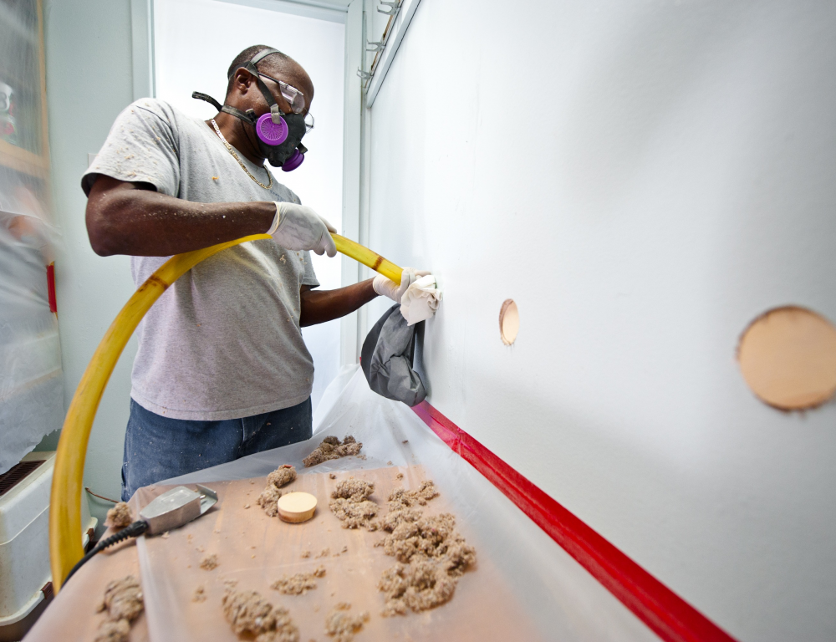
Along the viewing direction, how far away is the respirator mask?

103.2 cm

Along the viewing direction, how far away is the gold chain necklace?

104.3 cm

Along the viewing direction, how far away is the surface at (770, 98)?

36.3 cm

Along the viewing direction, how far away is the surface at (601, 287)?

50.3 cm

